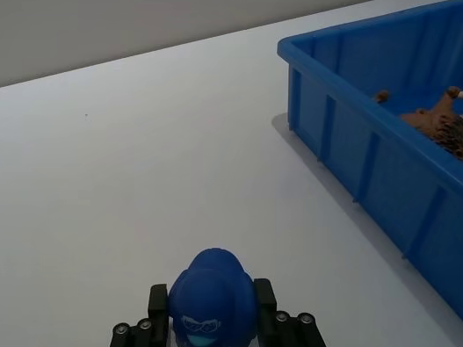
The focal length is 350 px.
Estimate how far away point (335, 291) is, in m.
0.181
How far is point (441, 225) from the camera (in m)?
0.153
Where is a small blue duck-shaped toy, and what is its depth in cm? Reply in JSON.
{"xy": [213, 305], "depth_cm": 14.6}
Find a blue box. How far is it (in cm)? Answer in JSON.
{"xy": [412, 53], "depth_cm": 27.3}
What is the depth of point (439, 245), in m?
0.158
